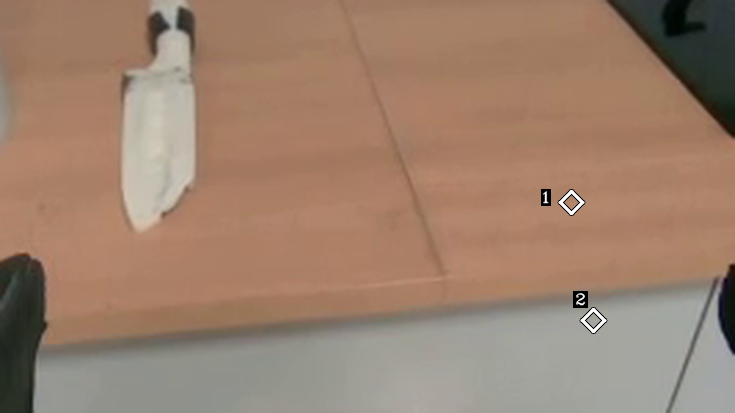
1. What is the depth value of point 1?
404 millimeters.
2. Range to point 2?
403 millimeters.
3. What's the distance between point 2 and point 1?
53 millimeters.
